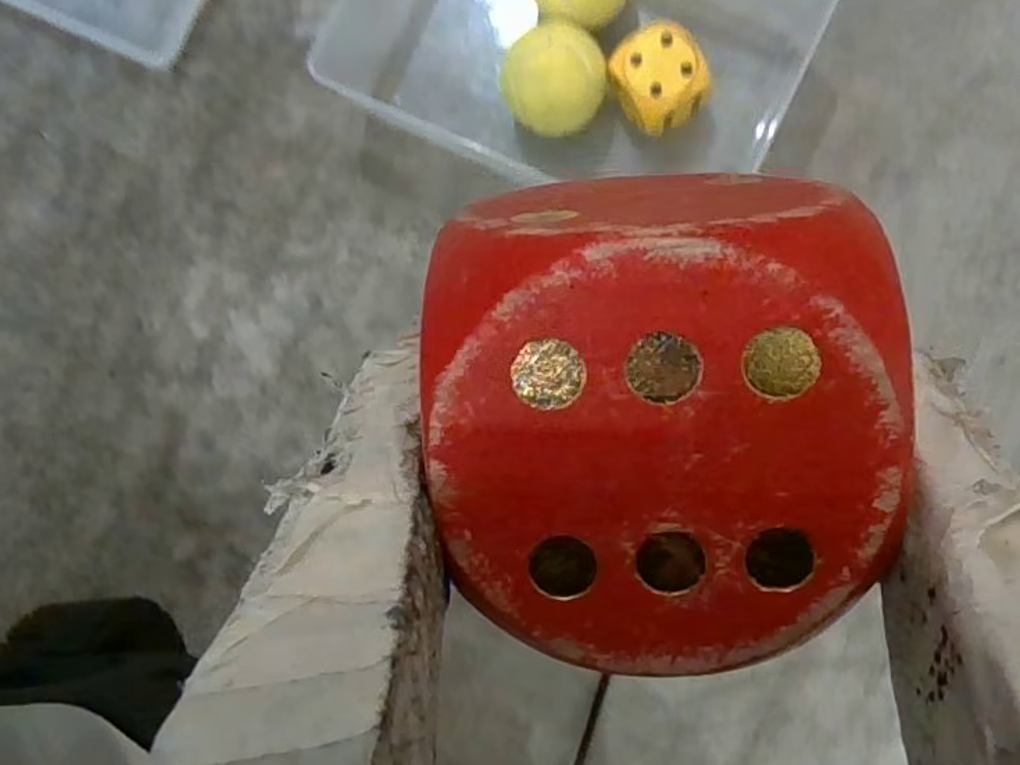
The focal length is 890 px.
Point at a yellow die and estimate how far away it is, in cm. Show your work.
Position in the image: (658, 67)
Edge pixels: (638, 31), (683, 123)
Span in pixels = sqrt((683 - 638)**2 + (123 - 31)**2) = 102 px
Actual span ~ 6.0 cm
Distance from the camera = focal length * actual span / span in pixels = 890 * 6.0 / 102 = 52.4 cm
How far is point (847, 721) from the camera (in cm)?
57.0
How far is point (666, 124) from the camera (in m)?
0.561
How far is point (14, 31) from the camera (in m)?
0.618
